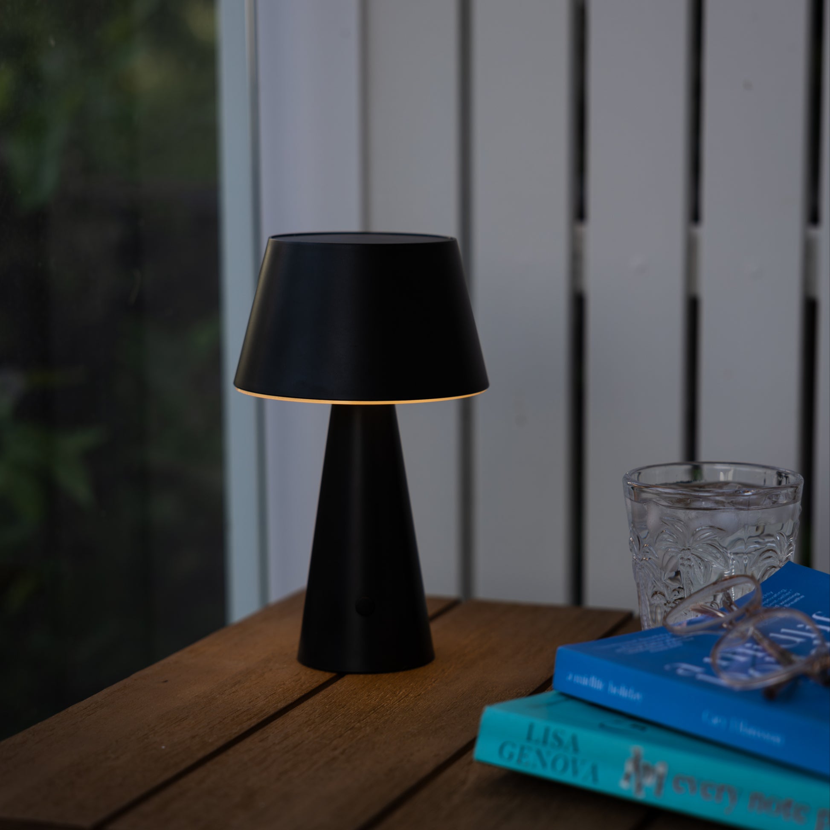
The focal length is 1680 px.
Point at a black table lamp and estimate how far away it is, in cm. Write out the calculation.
Pixel: (364, 369)
Edges: (360, 233), (367, 671)
Size in pixels = √((367 - 360)² + (671 - 233)²) = 438 px
True size ≈ 22.8 cm
Distance = focal length × true size / size in pixels = 1680 × 22.8 / 438 = 87.5 cm
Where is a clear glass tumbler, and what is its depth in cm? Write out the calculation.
Pixel: (707, 526)
Edges: (632, 556), (802, 486)
Size in pixels = √((802 - 632)² + (556 - 486)²) = 184 px
True size ≈ 9.7 cm
Distance = focal length × true size / size in pixels = 1680 × 9.7 / 184 = 88.6 cm
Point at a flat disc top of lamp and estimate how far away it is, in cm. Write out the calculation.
Pixel: (360, 238)
Edges: (272, 238), (450, 238)
Size in pixels = 450 - 272 = 178 px
True size ≈ 10.1 cm
Distance = focal length × true size / size in pixels = 1680 × 10.1 / 178 = 95.3 cm
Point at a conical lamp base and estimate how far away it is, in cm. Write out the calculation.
Pixel: (365, 553)
Edges: (363, 407), (365, 671)
Size in pixels = √((365 - 363)² + (671 - 407)²) = 264 px
True size ≈ 14.3 cm
Distance = focal length × true size / size in pixels = 1680 × 14.3 / 264 = 91.0 cm
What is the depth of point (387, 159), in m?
1.130
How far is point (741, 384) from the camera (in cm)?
106.7
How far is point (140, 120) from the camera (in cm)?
111.2
